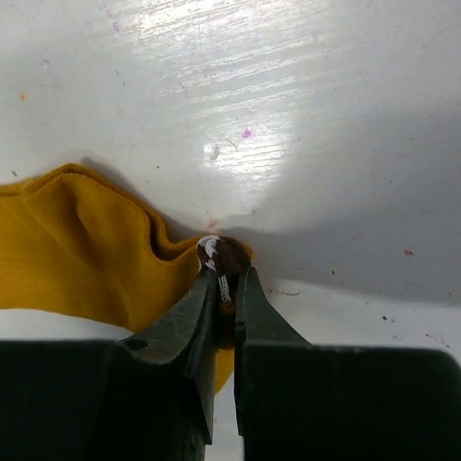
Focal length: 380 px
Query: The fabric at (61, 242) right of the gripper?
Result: no
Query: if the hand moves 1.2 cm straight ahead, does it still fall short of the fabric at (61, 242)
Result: yes
